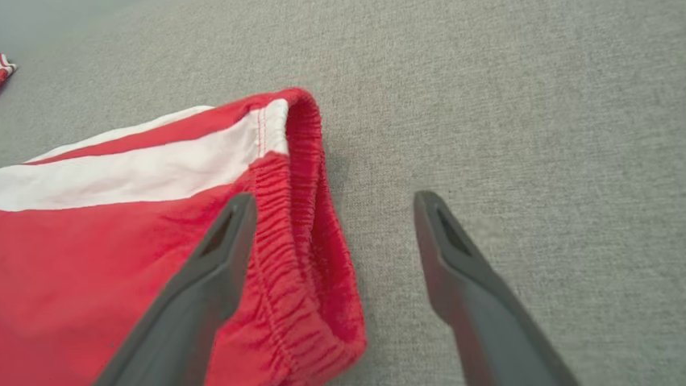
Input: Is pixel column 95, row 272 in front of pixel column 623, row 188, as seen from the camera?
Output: no
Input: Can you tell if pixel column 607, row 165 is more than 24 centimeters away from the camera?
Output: no
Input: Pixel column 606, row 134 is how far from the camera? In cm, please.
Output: Looks like 16.0 centimeters.
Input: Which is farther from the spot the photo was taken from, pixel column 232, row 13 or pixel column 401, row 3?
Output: Probably pixel column 232, row 13.
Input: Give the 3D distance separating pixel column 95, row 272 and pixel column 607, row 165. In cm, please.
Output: About 22.3 centimeters apart.
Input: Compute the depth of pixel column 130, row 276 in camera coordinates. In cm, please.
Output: It's 17.4 centimeters away.
